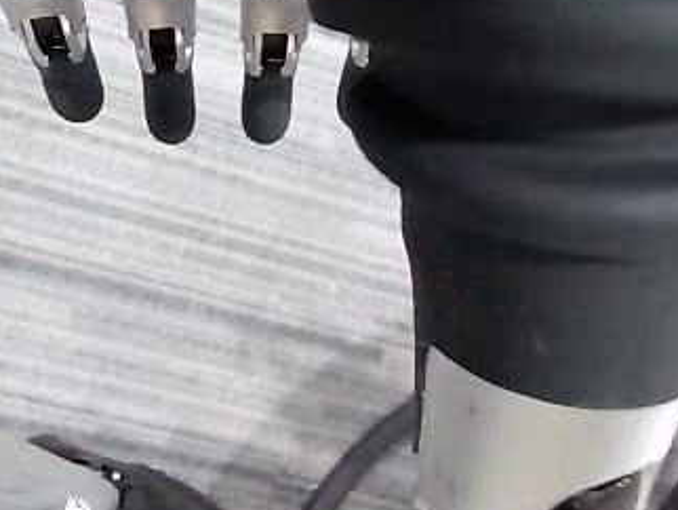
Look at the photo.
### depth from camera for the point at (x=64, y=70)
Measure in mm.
162

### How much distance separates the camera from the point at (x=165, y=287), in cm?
54.3

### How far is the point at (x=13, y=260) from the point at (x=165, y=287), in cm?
13.2

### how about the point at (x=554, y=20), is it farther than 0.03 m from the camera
yes

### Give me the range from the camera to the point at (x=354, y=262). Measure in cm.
59.9

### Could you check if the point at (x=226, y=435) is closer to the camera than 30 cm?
no

